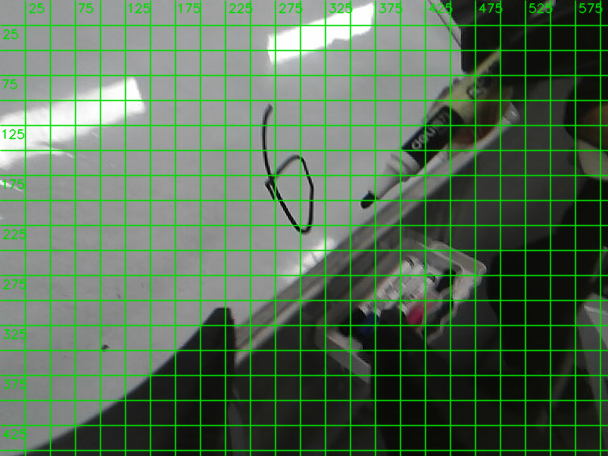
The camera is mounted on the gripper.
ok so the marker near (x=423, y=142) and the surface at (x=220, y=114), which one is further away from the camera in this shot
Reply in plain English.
Between the marker near (x=423, y=142) and the surface at (x=220, y=114), the greater distance from the camera belongs to the surface at (x=220, y=114).

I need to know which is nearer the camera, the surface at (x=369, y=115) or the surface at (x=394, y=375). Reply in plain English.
In this photo, of the surface at (x=369, y=115) and the surface at (x=394, y=375), the one closer to the camera is the surface at (x=394, y=375).

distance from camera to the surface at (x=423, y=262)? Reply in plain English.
Measured from the camera, the surface at (x=423, y=262) is 58.9 centimetres away.

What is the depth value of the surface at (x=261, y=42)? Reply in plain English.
The photo places the surface at (x=261, y=42) at a depth of 38.1 centimetres.

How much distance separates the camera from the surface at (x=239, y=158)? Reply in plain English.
The distance between the lens and the surface at (x=239, y=158) is 33.8 centimetres.

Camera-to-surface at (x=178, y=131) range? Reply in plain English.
The surface at (x=178, y=131) lies at roughly 31.7 centimetres from the camera.

